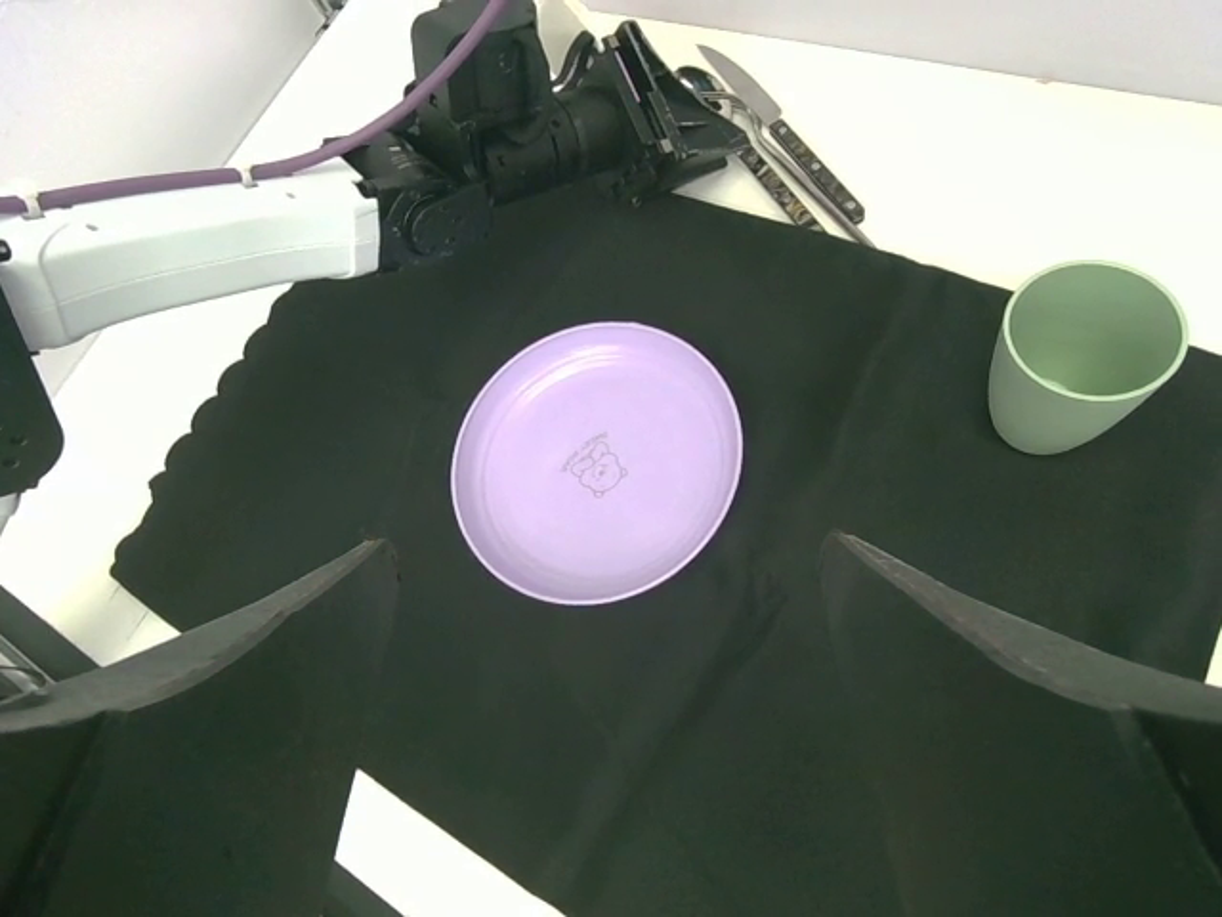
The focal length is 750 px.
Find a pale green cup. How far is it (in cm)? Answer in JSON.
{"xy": [1093, 339], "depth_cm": 41.0}
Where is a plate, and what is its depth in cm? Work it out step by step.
Pixel: (596, 467)
Edges: (490, 570), (703, 357)
Span in pixels = √((703 − 490)² + (570 − 357)²) = 301 px
Actual span ≈ 19.9 cm
Depth = focal length × actual span ÷ span in pixels = 750 × 19.9 ÷ 301 = 49.6 cm
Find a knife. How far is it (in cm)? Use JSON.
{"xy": [739, 81], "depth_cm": 60.8}
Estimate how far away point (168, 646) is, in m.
0.092
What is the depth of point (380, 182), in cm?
41.8
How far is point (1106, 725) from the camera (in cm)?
6.4
